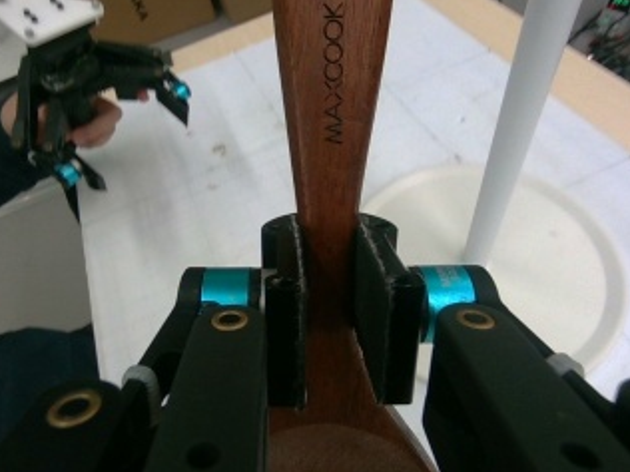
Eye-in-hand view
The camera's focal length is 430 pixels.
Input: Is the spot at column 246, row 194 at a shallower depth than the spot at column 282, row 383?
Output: No
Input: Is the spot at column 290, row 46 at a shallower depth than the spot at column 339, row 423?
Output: Yes
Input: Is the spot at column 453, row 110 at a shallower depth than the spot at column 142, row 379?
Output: No
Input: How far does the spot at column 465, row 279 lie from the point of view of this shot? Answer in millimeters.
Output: 82 millimetres
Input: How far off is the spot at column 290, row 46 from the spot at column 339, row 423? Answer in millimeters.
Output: 86 millimetres
